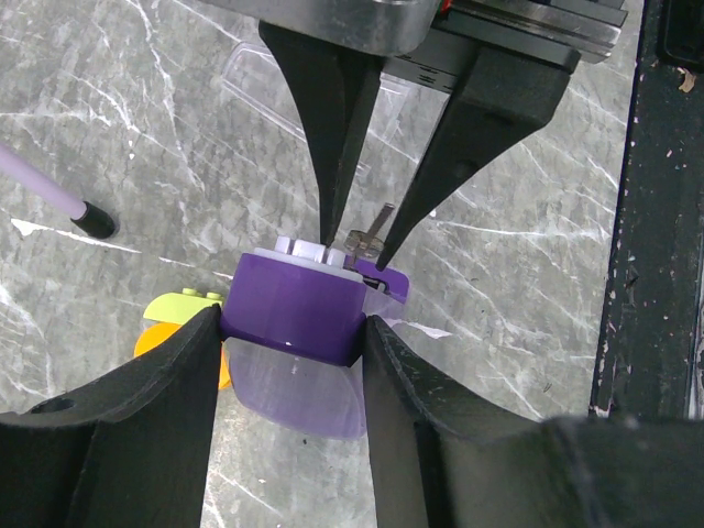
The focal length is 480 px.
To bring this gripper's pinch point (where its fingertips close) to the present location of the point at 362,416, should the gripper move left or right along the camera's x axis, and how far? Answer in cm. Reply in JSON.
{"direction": "right", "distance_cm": 2.1}

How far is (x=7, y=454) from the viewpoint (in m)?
0.043

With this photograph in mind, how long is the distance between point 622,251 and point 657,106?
12.5 cm

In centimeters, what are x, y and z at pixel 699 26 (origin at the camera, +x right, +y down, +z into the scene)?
(27.5, -18.9, 39.9)

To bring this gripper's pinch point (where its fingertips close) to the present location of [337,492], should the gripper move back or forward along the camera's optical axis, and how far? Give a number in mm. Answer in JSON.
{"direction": "forward", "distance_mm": 160}

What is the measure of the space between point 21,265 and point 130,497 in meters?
0.323

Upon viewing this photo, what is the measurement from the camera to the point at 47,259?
320 millimetres

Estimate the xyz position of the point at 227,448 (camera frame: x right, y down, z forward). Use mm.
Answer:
(-83, 122, 307)

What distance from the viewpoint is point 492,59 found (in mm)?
112

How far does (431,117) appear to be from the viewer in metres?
0.372

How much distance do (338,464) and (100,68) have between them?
0.343 m

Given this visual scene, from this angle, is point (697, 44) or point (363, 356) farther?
point (697, 44)

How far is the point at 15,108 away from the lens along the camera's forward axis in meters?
0.341

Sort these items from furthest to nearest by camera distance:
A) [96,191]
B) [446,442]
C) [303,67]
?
[96,191] → [303,67] → [446,442]

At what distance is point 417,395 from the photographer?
87 mm

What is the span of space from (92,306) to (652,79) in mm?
461

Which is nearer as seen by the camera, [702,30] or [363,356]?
[363,356]

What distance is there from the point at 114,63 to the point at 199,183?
0.123 m

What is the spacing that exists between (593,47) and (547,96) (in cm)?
1.4

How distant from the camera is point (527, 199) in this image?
364 millimetres

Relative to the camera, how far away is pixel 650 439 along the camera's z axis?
35mm

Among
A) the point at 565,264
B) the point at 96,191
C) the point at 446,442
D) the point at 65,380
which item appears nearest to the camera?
the point at 446,442

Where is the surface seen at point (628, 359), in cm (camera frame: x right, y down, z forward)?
(19.2, 6.7, 34.5)

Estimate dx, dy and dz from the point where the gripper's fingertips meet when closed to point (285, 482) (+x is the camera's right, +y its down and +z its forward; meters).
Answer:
(-0.026, 0.124, 0.158)

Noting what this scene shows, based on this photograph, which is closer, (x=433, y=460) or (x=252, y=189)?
(x=433, y=460)

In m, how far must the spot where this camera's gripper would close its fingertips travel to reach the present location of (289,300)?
0.019

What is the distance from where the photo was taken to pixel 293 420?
0.149 meters
